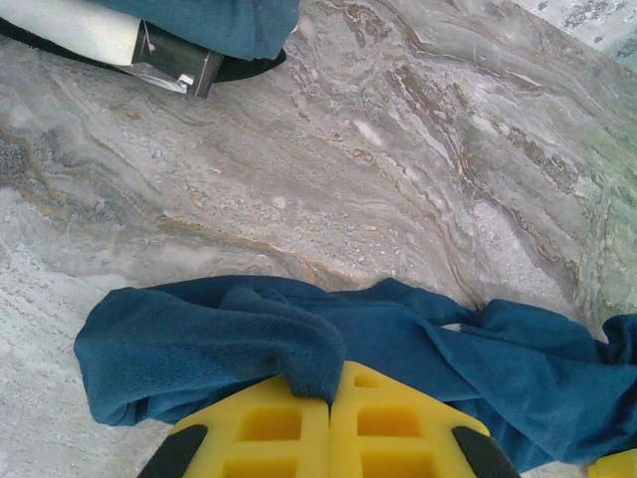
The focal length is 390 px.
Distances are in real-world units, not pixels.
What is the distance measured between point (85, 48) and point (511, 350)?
0.373 m

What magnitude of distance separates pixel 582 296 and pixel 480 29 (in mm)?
334

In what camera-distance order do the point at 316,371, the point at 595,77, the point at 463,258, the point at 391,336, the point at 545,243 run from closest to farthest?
1. the point at 316,371
2. the point at 391,336
3. the point at 463,258
4. the point at 545,243
5. the point at 595,77

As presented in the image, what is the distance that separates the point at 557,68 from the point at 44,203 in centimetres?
59.5

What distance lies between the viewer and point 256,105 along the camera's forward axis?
0.316m

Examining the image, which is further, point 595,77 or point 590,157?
point 595,77

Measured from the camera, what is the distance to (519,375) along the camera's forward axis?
0.316 m

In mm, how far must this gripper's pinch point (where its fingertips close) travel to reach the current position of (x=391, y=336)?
217

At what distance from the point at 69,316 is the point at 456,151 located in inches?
14.28

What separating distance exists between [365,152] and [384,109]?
0.179 feet

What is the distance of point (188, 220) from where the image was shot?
275 mm

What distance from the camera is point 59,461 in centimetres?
21.8

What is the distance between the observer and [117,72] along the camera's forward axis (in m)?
0.275

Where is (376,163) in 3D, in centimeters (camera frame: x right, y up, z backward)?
(4.8, 6.9, -35.5)

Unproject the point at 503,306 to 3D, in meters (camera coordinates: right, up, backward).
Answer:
(0.159, -0.059, -0.344)

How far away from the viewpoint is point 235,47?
0.823 feet

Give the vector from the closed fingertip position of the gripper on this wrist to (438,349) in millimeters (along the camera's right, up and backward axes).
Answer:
(88, -50, -210)

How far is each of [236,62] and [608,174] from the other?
0.501 metres

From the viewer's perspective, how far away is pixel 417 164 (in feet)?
1.232

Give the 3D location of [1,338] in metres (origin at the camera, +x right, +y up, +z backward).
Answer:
(-0.182, -0.056, -0.219)

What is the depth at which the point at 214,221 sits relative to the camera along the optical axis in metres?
0.283

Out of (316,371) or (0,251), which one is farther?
(0,251)

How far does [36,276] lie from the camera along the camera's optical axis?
0.231m

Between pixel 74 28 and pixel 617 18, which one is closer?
pixel 74 28

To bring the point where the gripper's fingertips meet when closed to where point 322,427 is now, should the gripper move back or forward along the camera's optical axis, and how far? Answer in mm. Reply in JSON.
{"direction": "back", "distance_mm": 29}

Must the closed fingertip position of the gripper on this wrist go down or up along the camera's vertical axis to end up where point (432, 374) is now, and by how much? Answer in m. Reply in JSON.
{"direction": "down", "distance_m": 0.070}

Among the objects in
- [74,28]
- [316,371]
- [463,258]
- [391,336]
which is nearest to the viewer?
[316,371]
